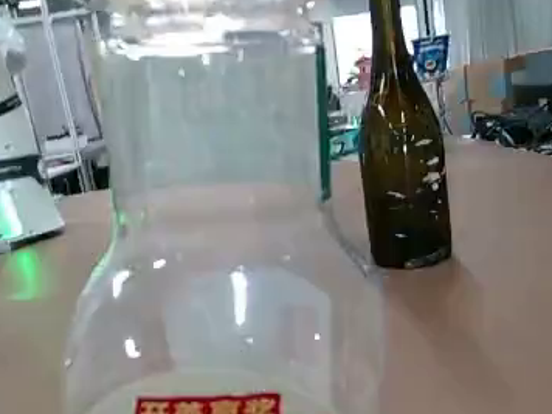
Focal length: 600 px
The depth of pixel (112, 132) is 10.5cm.
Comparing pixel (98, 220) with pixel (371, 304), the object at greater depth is pixel (98, 220).
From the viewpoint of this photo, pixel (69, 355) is 10.2cm away.
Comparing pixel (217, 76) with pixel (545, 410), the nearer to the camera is pixel (217, 76).
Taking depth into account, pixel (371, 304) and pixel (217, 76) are 5.0cm apart.
